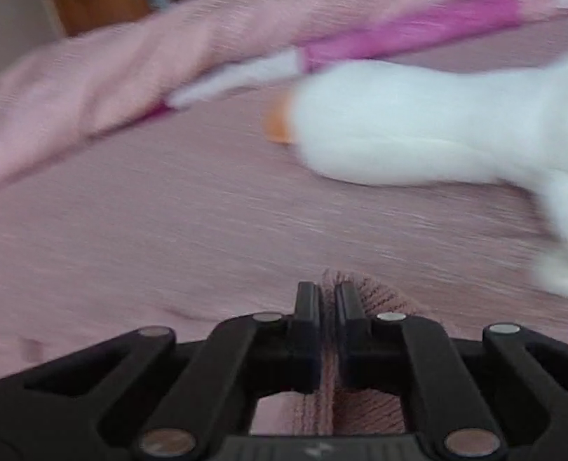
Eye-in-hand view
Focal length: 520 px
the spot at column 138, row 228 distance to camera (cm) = 61.9
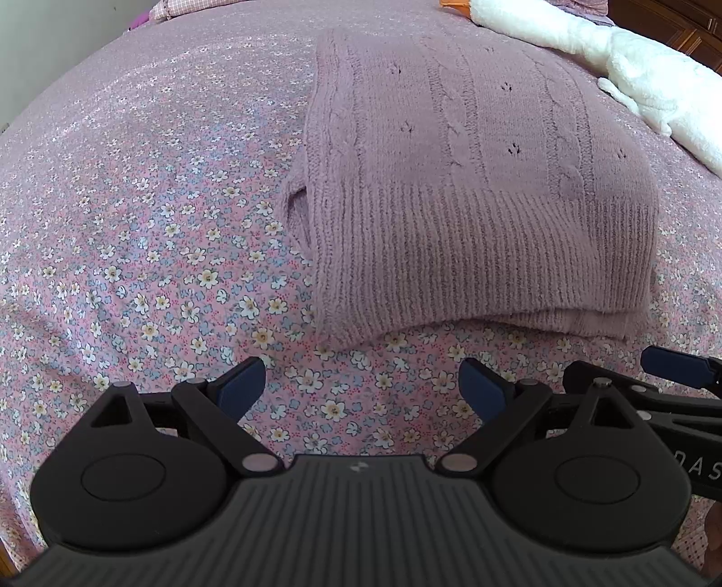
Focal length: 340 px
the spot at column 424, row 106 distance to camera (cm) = 17.4
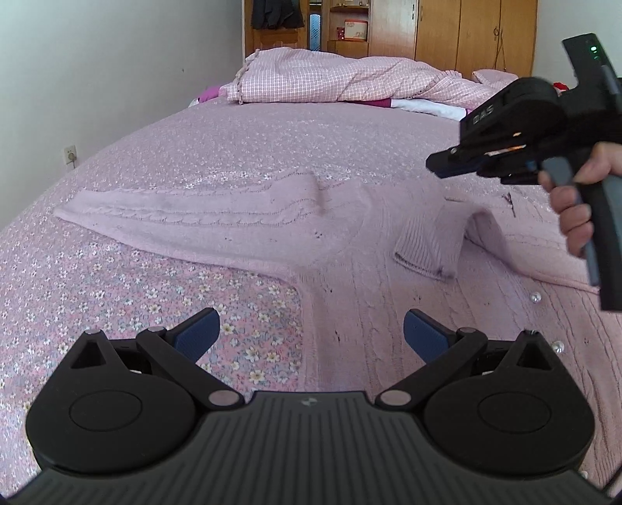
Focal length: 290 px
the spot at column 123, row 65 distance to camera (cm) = 136.3
